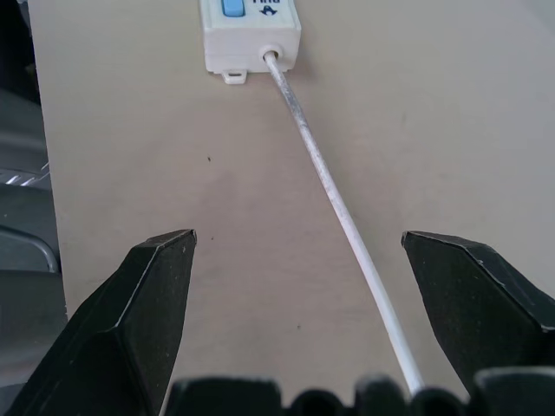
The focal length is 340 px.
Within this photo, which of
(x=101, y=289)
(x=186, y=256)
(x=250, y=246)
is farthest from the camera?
(x=250, y=246)

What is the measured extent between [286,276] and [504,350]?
0.111 m

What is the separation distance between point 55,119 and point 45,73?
0.038 meters

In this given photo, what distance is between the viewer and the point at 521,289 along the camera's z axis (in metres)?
0.064

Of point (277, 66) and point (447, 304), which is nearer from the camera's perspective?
point (447, 304)

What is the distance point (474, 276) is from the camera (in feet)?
0.233

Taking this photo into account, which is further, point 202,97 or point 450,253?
point 202,97

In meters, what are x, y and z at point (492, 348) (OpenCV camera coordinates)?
(0.043, 0.028, 0.066)

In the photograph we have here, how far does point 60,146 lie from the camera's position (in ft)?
0.610

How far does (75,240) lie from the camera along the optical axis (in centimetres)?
16.4

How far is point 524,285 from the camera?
65mm

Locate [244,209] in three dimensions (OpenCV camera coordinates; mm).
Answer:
(-15, 1, 185)

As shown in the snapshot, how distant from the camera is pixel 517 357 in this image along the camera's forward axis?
0.062 m

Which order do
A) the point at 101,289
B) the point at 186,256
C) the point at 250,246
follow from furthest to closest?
the point at 250,246 > the point at 186,256 > the point at 101,289

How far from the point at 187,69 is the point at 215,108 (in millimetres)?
37

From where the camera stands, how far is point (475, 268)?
7.1cm

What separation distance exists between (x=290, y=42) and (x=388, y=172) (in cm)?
9.9

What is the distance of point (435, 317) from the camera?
0.088 m

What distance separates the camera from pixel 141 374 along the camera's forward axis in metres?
0.062

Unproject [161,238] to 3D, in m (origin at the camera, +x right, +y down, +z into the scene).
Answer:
(-0.029, 0.008, 0.090)

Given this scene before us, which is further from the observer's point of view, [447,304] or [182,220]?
[182,220]

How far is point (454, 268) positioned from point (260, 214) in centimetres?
11.8

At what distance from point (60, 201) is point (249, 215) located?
0.315 ft
